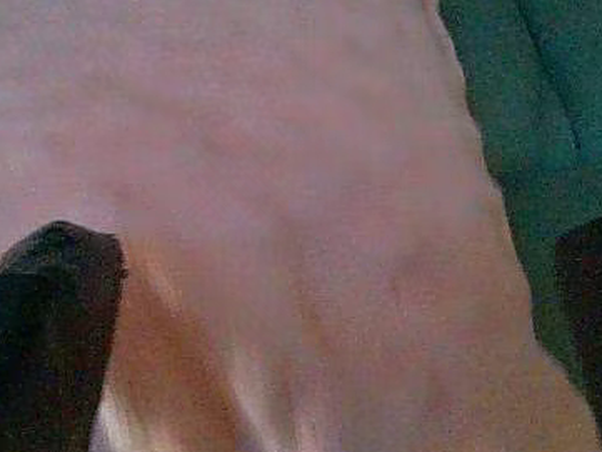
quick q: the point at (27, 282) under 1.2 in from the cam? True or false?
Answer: false
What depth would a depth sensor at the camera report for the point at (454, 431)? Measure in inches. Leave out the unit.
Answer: 4.6
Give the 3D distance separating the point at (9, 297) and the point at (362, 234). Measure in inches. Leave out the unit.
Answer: 3.6
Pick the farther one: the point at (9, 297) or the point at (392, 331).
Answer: point at (392, 331)
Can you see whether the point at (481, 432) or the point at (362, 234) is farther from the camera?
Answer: point at (362, 234)
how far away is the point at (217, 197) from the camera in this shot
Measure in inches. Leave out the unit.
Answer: 5.9
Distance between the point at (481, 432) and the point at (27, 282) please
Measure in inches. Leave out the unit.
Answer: 3.1
